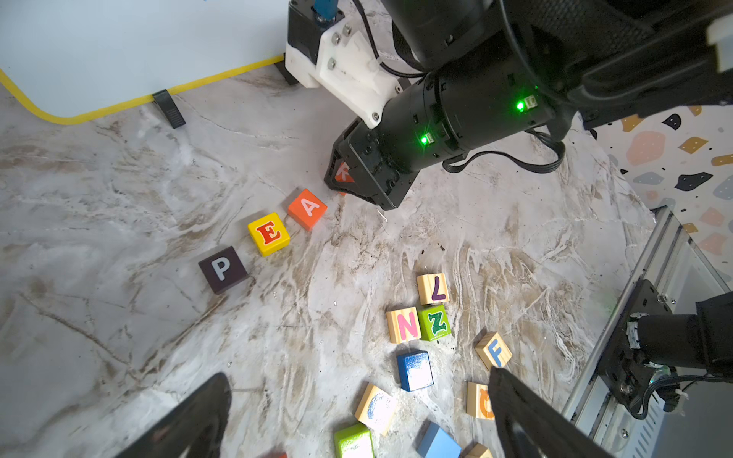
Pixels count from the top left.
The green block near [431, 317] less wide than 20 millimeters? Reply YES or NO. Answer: NO
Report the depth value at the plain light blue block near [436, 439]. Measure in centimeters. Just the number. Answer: 24.1
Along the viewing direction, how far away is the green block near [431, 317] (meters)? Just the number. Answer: 0.269
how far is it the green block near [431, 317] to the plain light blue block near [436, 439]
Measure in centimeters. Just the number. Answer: 10.3
